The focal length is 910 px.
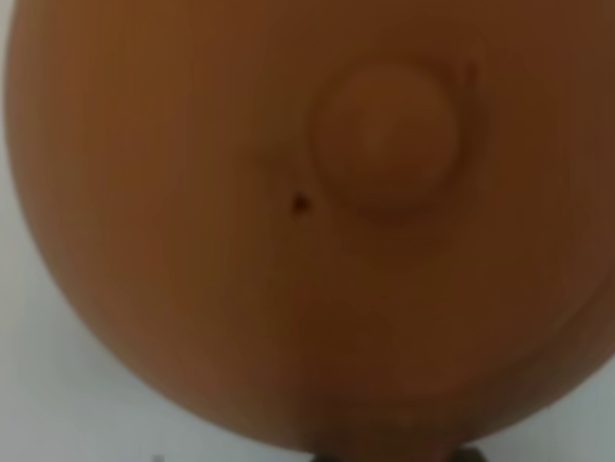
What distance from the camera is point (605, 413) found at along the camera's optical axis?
26.8 cm

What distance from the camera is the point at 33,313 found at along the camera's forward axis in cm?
21.6

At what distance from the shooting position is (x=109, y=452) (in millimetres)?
231

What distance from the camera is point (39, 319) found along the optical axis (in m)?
0.22

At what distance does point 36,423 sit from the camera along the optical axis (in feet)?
0.73

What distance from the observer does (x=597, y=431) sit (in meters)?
0.27

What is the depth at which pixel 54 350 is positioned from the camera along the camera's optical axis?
0.22 metres

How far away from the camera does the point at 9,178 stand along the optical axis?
20.8 cm

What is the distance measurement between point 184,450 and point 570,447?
0.12m

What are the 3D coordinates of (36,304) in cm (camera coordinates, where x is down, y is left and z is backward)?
(1.7, 6.3, -21.6)

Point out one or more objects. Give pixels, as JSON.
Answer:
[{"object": "lid knob", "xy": [386, 135]}]

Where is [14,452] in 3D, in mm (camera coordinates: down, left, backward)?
(53, 70, -224)
